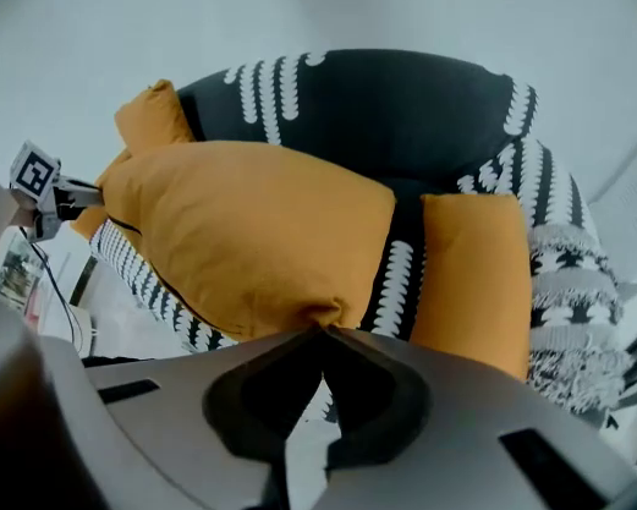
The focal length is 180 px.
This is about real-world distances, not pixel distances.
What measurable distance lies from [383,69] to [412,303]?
445 millimetres

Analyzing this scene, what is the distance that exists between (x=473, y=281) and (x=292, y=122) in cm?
49.2

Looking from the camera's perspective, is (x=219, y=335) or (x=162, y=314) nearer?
(x=219, y=335)

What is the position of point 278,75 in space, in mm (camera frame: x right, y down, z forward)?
(-98, -416, 310)

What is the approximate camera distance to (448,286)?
20.5 centimetres

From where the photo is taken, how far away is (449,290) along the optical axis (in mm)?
202

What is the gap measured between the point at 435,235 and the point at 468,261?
0.064m

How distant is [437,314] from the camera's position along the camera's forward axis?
8.02 inches

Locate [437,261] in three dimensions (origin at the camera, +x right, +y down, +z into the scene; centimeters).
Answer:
(16.5, 1.1, 23.1)

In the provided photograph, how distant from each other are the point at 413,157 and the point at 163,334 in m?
0.777

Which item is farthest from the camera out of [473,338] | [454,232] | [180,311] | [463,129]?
[180,311]

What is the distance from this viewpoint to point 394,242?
0.330 meters

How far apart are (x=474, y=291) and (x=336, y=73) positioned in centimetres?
45.7

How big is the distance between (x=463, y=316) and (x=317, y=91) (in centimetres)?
48.8

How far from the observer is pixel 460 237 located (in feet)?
0.701

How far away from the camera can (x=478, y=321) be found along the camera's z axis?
168 mm

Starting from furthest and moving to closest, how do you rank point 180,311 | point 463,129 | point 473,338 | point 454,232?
point 180,311
point 463,129
point 454,232
point 473,338

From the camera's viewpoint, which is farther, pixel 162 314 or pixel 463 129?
pixel 162 314

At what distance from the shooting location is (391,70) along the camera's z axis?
0.792 feet

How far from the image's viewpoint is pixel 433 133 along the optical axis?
0.299 m

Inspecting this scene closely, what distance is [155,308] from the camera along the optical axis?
14.75 inches

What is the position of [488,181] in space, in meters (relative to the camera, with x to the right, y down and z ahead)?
(0.363, -0.147, 0.287)

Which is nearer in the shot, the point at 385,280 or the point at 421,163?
the point at 385,280
